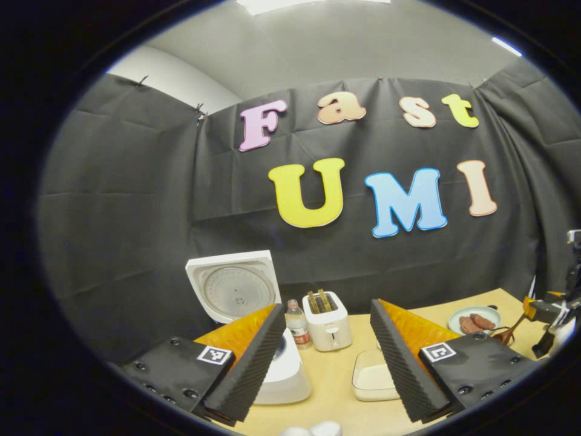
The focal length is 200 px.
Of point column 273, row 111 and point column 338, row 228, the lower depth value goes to point column 338, row 228.
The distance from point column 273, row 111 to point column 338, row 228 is 86.9cm.
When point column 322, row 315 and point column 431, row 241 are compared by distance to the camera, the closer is point column 322, row 315.
